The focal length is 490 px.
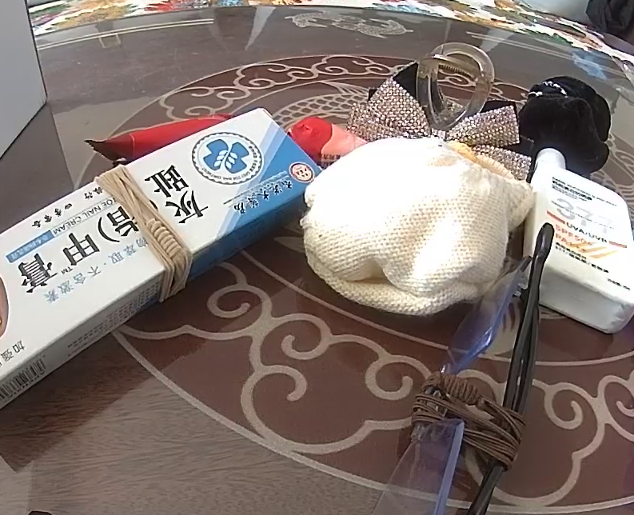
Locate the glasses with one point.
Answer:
(452, 464)

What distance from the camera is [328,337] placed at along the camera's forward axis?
148 mm

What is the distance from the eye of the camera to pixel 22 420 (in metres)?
0.118

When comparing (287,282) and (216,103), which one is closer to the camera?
(287,282)

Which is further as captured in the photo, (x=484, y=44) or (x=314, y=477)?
(x=484, y=44)

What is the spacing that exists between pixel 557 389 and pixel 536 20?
3.723 feet

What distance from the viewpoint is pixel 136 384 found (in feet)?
0.427

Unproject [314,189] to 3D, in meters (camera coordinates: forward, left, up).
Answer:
(0.152, 0.001, 0.021)

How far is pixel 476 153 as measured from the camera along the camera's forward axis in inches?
8.41

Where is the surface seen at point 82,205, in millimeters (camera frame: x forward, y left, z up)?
(137, 69, 19)

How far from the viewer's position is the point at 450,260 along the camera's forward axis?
0.432 ft

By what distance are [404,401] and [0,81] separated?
259 millimetres

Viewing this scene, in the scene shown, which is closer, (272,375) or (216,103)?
(272,375)

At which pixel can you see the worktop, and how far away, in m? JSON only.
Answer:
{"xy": [205, 488], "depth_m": 0.109}

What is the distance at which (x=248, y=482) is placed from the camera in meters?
0.111

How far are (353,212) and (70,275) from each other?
3.18 inches

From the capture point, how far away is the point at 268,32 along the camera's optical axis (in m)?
0.395

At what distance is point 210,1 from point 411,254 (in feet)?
2.665

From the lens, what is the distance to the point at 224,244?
153mm
